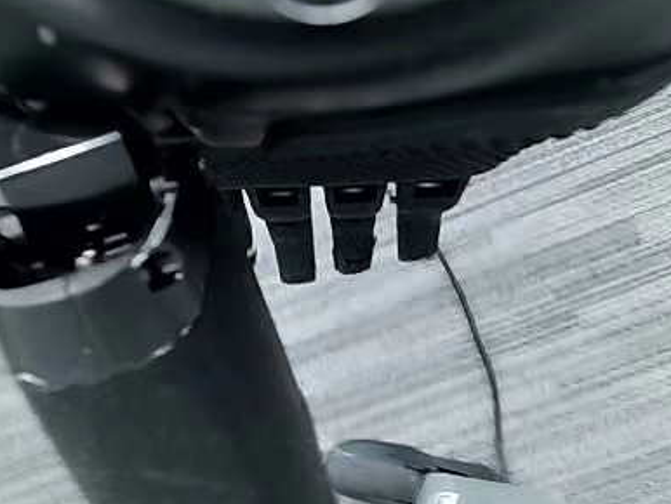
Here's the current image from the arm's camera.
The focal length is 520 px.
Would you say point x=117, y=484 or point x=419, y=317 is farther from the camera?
point x=419, y=317
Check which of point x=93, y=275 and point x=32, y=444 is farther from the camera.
point x=32, y=444
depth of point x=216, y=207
7.2 cm
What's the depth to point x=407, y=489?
55.0 cm
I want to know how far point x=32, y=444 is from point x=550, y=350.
61.7 cm
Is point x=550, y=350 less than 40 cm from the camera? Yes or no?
no
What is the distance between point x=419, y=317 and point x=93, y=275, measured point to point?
56.1 cm
